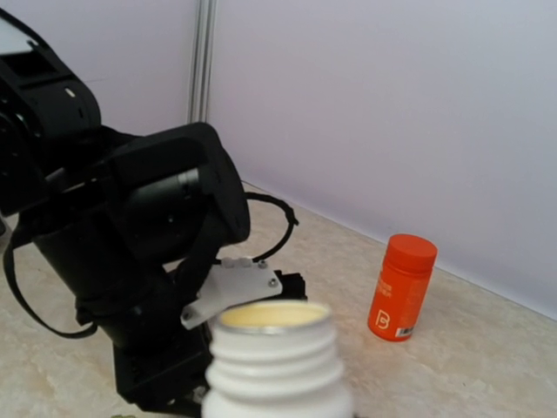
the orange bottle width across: 2.0 inches
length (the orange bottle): 4.5 inches
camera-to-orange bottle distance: 16.7 inches
